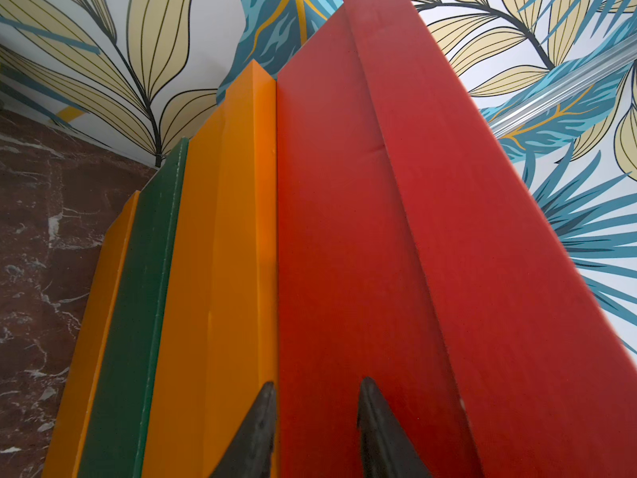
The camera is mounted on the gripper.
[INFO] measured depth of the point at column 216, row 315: 6in
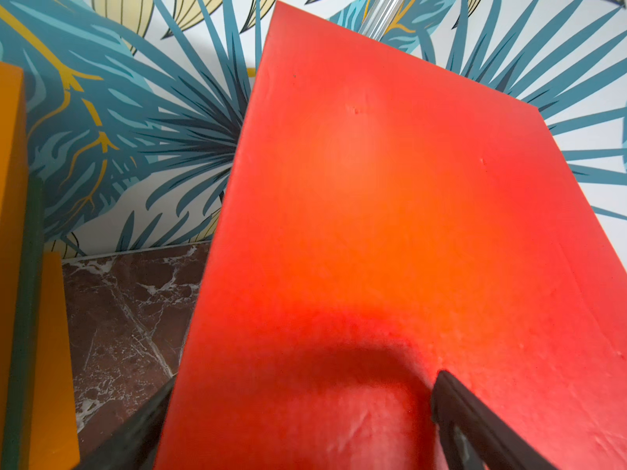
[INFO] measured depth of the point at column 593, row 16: 13in
